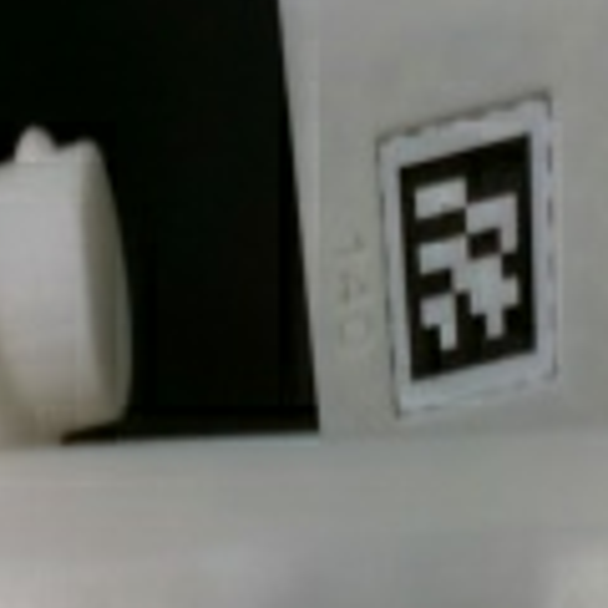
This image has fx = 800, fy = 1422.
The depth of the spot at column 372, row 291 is 4.8 in.
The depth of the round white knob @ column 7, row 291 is 3.6 in.
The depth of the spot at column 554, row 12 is 4.5 in.
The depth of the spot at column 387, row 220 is 4.7 in.
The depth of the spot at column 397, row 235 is 4.8 in.
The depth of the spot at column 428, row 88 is 4.6 in.
